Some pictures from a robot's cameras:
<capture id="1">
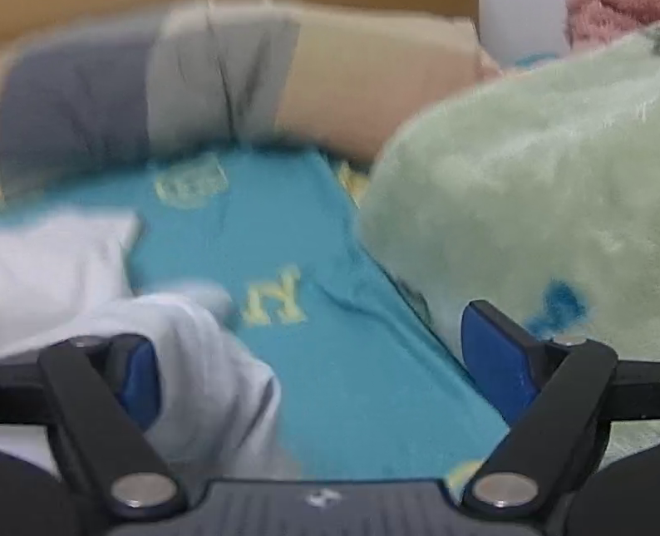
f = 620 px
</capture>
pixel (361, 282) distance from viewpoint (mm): 412
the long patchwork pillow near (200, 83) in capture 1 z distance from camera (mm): 573
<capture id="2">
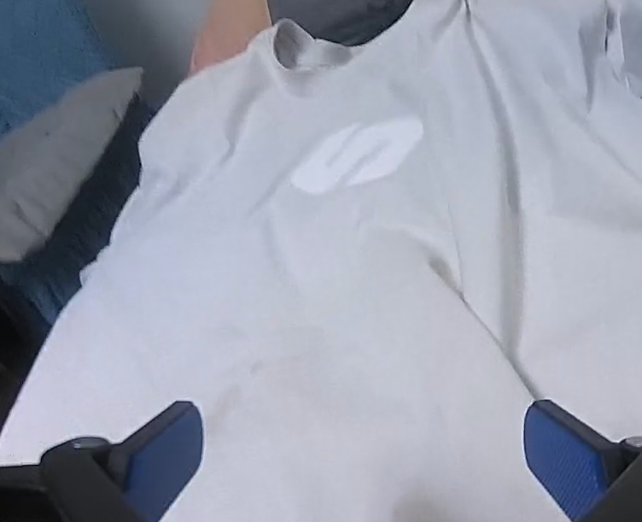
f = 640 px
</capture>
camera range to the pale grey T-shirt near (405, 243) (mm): 334
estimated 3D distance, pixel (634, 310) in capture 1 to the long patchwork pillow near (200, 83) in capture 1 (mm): 458
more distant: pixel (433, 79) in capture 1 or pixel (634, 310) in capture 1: pixel (433, 79) in capture 1
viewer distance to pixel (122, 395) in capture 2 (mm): 369
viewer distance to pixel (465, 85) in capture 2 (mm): 408
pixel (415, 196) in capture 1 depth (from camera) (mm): 354
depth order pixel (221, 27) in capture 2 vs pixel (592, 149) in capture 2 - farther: pixel (221, 27) in capture 2
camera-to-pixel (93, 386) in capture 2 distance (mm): 394
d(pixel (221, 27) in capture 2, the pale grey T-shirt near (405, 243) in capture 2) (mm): 424
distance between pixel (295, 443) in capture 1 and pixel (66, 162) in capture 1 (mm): 383
